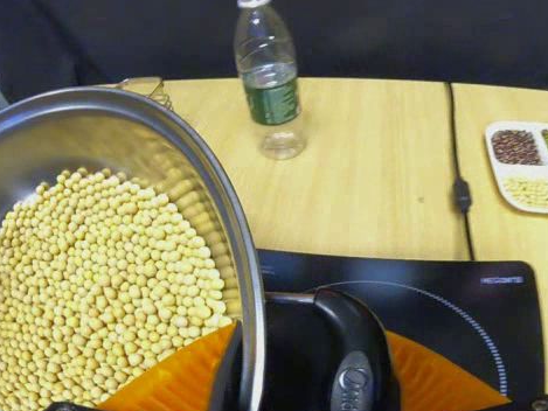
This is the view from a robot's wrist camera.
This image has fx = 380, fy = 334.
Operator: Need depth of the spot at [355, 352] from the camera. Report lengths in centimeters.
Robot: The depth is 10.8 cm.
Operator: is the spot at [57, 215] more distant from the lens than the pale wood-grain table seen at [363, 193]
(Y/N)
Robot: N
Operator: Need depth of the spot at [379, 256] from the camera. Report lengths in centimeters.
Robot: Approximately 35.0 cm.
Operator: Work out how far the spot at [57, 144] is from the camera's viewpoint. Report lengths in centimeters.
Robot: Maybe 20.9 cm.
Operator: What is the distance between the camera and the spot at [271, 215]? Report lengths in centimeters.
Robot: The depth is 41.5 cm.
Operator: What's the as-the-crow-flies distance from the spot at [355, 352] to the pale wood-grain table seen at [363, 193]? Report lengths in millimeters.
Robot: 319 mm
